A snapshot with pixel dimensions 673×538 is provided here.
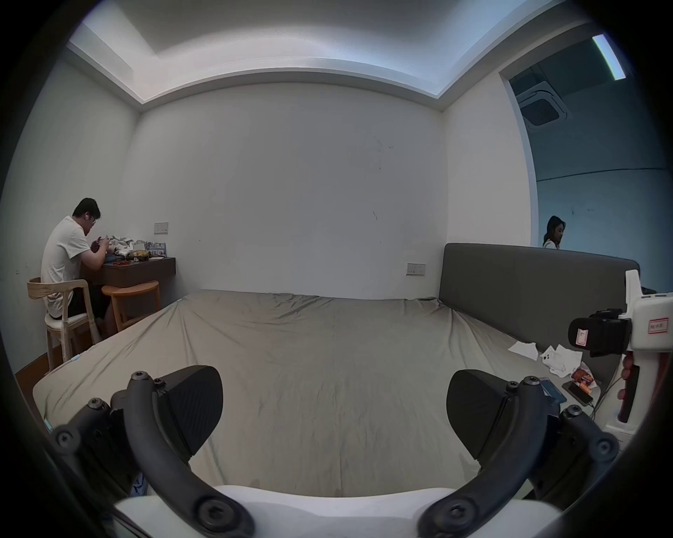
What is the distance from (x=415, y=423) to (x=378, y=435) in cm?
10.2

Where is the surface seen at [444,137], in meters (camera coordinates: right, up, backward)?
(1.026, 1.267, -1.449)

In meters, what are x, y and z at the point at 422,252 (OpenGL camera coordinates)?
(0.713, 0.148, -1.558)

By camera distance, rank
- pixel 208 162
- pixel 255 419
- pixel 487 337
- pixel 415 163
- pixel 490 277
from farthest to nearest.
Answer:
pixel 415 163 > pixel 208 162 > pixel 490 277 > pixel 487 337 > pixel 255 419

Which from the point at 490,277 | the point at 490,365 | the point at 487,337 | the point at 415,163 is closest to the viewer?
the point at 490,365

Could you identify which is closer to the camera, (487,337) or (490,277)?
(487,337)

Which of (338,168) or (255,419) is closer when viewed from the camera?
(255,419)

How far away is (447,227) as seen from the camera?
1557 mm

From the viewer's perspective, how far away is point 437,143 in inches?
57.01

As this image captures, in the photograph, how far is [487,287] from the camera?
40.59 inches

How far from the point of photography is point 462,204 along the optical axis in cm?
135.3

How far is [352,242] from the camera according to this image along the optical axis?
1477 mm

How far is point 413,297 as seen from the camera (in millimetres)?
1599

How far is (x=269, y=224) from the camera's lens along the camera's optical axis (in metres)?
1.38

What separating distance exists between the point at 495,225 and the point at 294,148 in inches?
60.44

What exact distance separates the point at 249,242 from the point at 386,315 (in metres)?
1.09

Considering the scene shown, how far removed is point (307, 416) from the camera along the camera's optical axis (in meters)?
0.40

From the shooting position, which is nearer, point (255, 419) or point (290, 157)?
point (255, 419)

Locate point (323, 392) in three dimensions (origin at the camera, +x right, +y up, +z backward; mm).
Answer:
(-38, -345, -494)

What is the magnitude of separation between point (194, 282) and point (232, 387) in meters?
1.28

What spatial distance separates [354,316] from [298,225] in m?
0.76

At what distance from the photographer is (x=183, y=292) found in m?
1.36

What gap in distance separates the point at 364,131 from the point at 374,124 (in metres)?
0.12
